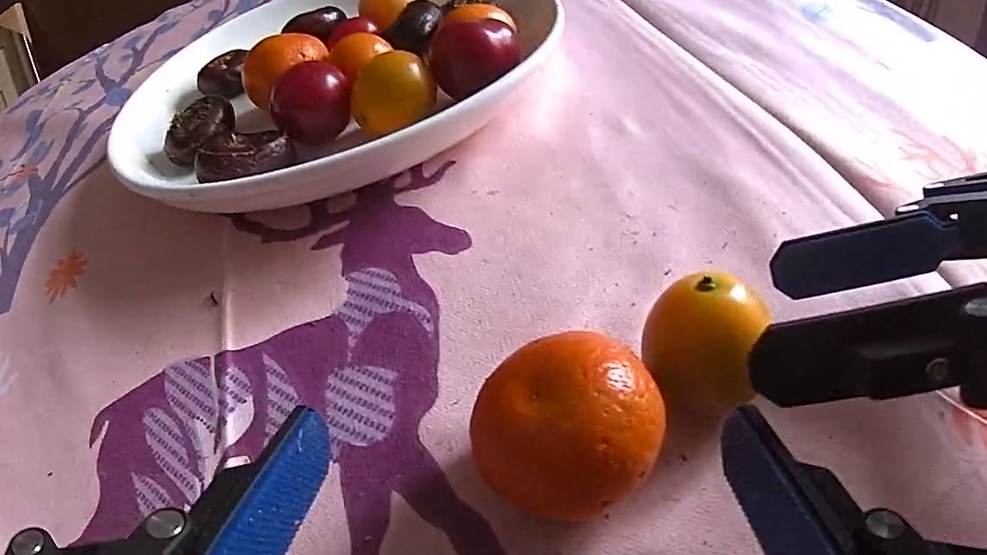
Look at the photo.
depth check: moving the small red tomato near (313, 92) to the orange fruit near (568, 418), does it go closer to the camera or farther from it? closer
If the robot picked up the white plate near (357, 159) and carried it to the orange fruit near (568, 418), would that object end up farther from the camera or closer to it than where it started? closer
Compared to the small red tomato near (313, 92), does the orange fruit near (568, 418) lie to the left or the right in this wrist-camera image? right
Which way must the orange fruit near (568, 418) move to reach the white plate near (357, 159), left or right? left
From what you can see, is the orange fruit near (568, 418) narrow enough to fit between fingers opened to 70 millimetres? yep
